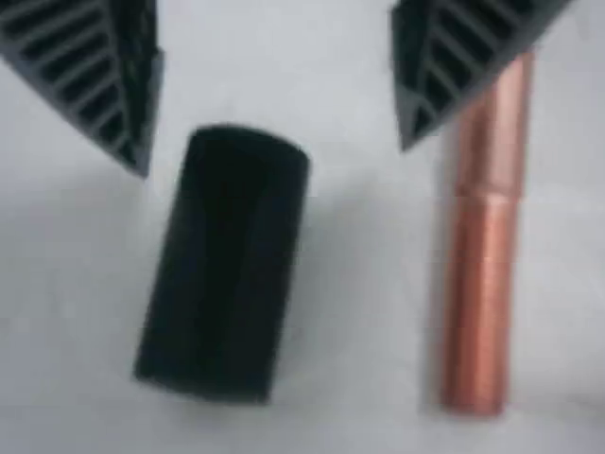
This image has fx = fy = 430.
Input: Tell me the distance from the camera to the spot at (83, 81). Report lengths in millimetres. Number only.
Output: 80
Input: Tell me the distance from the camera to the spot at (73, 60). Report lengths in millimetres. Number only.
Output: 75
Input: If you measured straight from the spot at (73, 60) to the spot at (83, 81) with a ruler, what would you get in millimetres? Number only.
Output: 5
